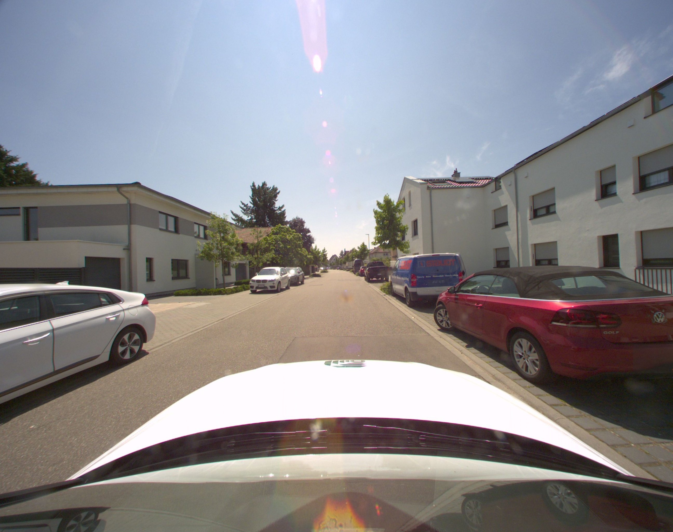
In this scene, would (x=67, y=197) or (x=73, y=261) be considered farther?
(x=67, y=197)

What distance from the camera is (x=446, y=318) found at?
225 inches

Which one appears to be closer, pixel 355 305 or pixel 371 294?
pixel 355 305

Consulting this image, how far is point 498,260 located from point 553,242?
498cm

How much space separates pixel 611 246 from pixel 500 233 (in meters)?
7.00

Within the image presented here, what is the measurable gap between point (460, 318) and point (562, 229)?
12.5 metres

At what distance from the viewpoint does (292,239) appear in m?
36.5

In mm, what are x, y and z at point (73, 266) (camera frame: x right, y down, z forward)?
(-12489, 100, 11739)

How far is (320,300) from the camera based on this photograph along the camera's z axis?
11250 mm

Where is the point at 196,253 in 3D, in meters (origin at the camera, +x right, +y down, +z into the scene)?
(-11.91, -0.88, 20.75)

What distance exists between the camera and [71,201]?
14490 millimetres

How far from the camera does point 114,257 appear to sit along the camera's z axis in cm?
1364

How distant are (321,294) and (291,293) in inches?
94.4

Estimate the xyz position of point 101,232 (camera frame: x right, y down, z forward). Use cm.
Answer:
(-1381, -180, 1452)

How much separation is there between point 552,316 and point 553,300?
245mm

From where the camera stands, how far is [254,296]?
572 inches

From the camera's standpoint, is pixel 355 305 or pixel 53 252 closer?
pixel 355 305

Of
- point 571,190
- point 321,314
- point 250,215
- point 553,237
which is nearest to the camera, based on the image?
point 321,314

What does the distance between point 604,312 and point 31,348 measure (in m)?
6.51

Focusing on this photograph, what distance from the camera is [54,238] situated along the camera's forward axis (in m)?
14.5

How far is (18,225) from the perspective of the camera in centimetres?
1446

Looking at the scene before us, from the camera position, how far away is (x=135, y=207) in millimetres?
14590

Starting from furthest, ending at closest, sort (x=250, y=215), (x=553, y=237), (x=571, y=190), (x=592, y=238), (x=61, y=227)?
(x=250, y=215), (x=61, y=227), (x=553, y=237), (x=571, y=190), (x=592, y=238)
